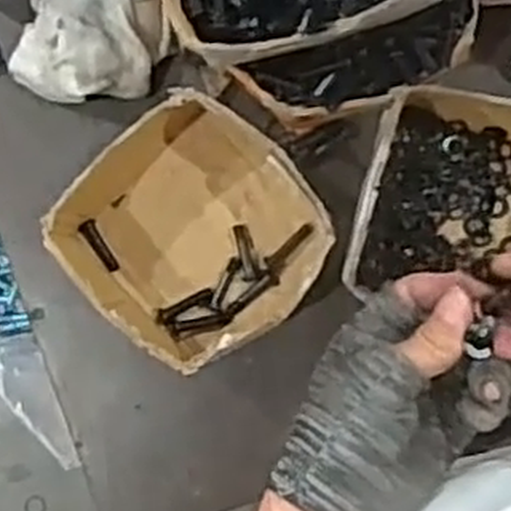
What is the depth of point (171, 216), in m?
0.61
